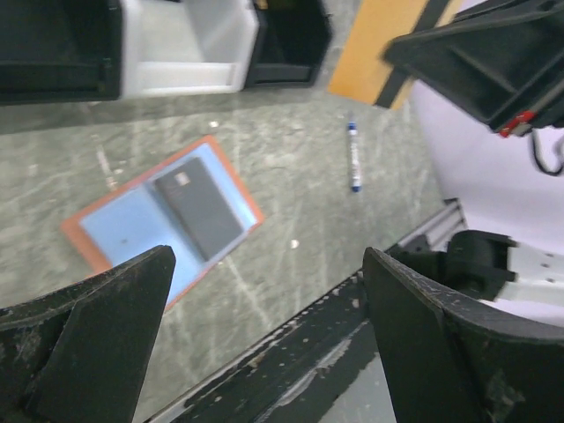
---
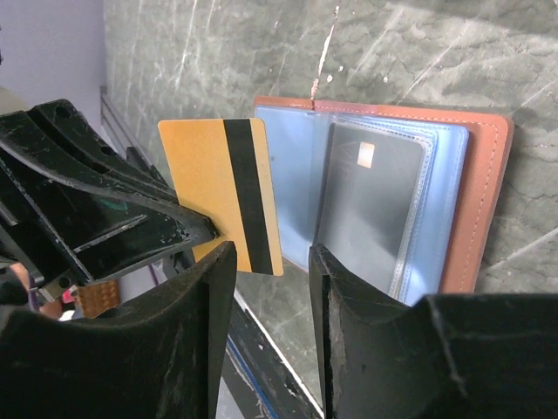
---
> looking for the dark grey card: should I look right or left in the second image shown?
right
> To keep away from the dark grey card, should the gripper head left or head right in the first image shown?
right
